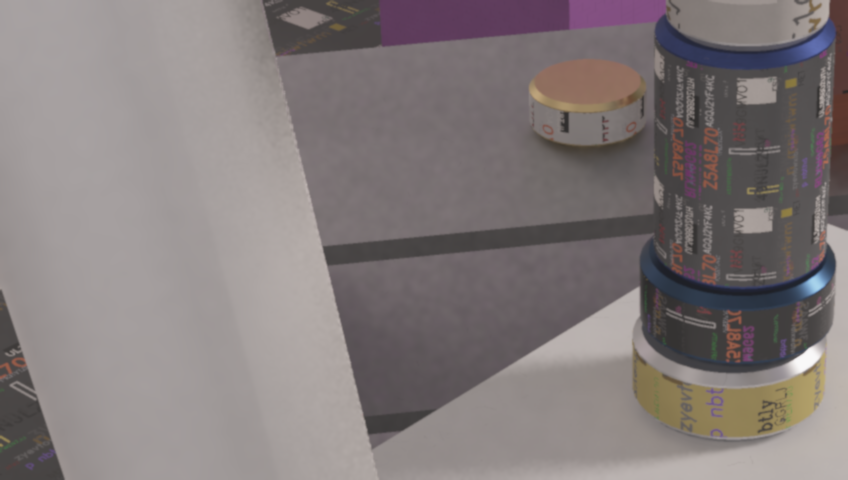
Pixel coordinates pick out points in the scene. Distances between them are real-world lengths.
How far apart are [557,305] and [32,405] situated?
112.9 cm

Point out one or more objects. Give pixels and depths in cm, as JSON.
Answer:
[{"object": "can", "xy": [741, 159], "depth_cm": 96.9}]

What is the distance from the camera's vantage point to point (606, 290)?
5.923 ft

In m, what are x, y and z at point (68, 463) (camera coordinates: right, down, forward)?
(-0.087, 0.055, 0.581)

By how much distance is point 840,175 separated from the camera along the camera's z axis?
1.655 metres

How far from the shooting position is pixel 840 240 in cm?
118.2

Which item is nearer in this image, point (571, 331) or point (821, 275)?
point (821, 275)

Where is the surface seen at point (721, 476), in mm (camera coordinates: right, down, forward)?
(126, 100, 1008)

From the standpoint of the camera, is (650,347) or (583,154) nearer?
(650,347)

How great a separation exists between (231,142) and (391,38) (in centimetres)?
302.6

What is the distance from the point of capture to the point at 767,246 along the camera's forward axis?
98.9 centimetres

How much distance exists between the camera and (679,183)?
98.9 centimetres

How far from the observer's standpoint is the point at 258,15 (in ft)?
1.744

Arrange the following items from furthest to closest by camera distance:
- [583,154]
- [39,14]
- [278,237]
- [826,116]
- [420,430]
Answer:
[583,154]
[420,430]
[826,116]
[278,237]
[39,14]

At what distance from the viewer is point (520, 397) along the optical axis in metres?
1.069

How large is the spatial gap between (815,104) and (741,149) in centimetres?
3.5

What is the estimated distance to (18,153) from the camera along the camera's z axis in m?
0.518

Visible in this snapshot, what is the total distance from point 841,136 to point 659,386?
70.4 centimetres
